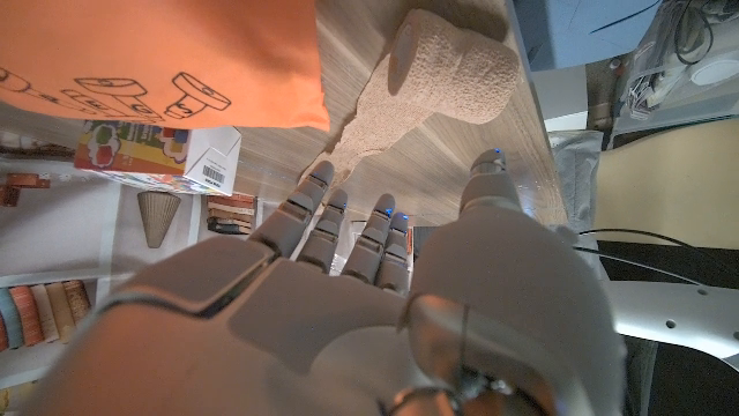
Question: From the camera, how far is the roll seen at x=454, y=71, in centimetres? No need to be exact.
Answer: 16 cm

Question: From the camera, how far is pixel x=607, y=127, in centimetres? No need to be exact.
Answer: 160 cm

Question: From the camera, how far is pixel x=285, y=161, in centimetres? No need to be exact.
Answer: 46 cm

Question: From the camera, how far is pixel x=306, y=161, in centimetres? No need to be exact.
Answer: 45 cm

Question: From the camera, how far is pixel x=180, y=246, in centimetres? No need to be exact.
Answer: 63 cm

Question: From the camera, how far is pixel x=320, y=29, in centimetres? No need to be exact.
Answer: 19 cm

